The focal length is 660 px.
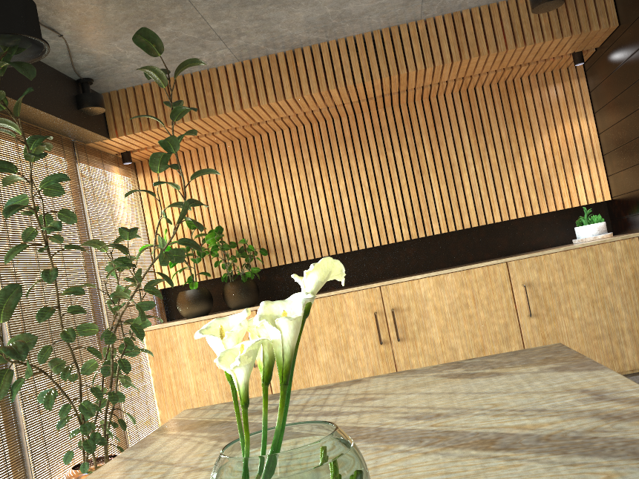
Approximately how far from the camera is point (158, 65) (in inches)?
226

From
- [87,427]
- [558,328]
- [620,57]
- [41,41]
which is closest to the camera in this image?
[41,41]

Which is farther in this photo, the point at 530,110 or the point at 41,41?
the point at 530,110

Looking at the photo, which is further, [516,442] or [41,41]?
[41,41]

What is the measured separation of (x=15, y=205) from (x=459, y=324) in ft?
13.1

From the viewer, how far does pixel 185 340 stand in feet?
21.5

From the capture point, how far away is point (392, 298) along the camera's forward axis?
6.30 meters

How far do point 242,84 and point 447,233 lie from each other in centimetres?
268

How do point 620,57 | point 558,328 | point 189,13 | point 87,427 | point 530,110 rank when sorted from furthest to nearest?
point 530,110
point 558,328
point 620,57
point 189,13
point 87,427

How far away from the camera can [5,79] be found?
15.2 feet

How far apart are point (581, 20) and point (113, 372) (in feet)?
16.0

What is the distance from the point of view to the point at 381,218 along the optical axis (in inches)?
273

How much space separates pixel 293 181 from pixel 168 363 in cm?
229

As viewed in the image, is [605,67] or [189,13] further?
[605,67]

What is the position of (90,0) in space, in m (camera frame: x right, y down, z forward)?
(-1.49, -1.56, 4.35)

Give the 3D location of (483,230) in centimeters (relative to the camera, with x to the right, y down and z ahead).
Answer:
(176, -10, 701)

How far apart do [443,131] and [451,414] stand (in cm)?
538

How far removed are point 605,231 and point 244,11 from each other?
13.2ft

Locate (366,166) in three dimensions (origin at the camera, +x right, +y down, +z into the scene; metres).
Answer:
(0.50, -0.77, 6.98)

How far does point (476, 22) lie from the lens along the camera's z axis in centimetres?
576

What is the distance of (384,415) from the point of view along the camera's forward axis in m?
2.25

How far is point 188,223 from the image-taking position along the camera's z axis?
693 cm

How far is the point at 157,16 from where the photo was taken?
478 cm
